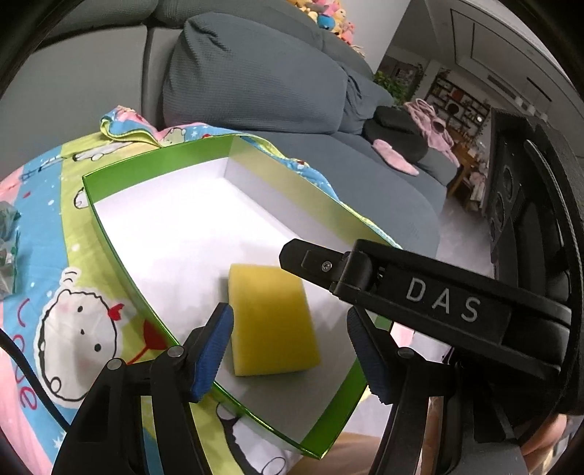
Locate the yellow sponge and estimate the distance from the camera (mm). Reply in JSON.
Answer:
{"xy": [272, 322], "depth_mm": 160}

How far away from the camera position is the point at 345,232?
0.794 feet

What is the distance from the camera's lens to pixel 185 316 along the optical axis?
168 millimetres

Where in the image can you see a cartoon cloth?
(69, 292)

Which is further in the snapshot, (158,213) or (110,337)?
(158,213)

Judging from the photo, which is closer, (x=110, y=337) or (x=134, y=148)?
(x=110, y=337)

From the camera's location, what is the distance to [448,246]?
1.704 m

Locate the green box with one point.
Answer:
[110, 234]

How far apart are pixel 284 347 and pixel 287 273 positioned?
6.4cm

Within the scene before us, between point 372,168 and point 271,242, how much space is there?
56.1 centimetres

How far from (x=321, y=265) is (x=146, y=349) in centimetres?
14.6

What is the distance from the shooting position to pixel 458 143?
7.349 feet

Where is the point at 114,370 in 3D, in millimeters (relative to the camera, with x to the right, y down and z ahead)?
(-64, 44, 54)

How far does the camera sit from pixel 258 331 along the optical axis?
0.500ft

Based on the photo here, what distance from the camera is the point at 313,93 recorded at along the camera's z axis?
58.9 cm

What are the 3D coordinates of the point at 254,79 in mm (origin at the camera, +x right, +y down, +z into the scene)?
(-84, -410, 424)

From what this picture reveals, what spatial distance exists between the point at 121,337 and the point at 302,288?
15.8cm

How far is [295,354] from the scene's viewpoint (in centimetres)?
15.0

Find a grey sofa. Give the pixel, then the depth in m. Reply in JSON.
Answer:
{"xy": [256, 73], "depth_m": 0.414}

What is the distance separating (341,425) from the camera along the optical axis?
10.9 cm

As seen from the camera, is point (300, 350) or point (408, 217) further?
point (408, 217)
